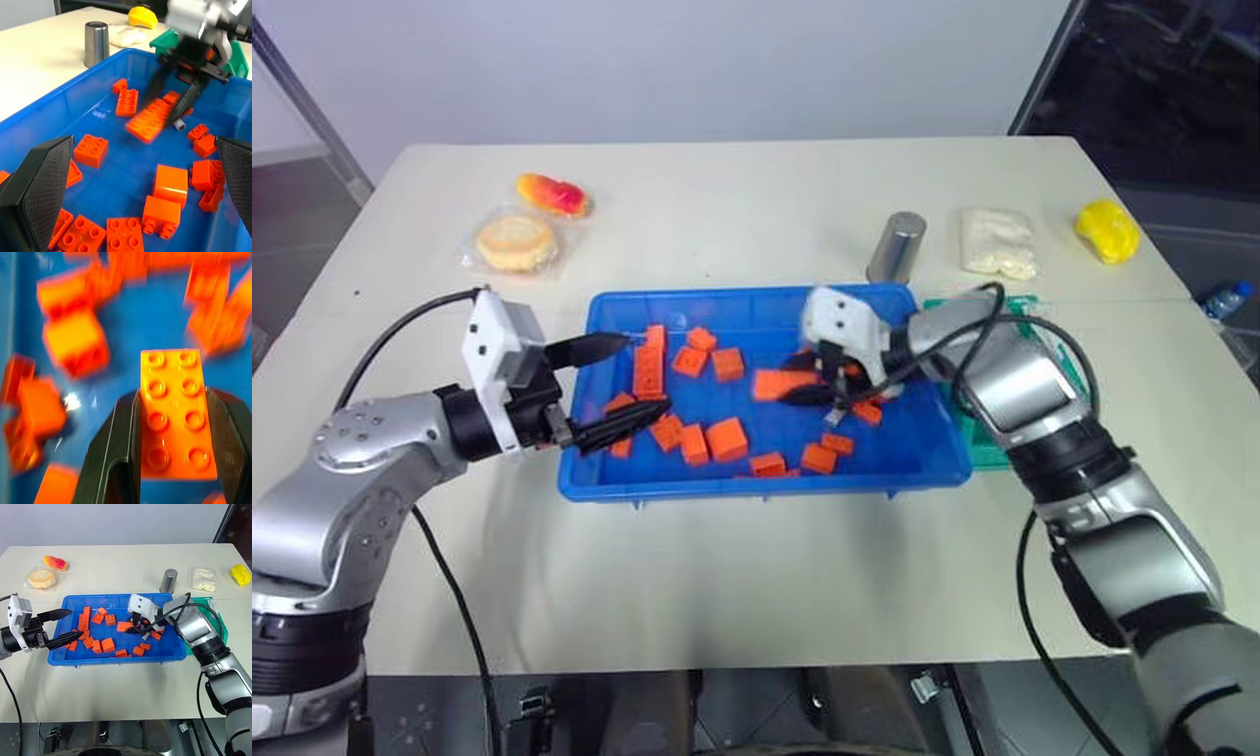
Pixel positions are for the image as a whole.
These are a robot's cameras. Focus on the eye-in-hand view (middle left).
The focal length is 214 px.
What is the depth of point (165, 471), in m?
0.084
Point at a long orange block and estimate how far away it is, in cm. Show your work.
Pixel: (174, 413)
Endpoints: (177, 349), (179, 480)
Size in pixels = sqrt((179 - 177)^2 + (480 - 349)^2) = 131 px
Real size: about 6.1 cm
Depth = focal length * real size / size in pixels = 214 * 6.1 / 131 = 10.0 cm
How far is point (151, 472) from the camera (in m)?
0.084
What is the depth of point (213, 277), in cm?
17.8
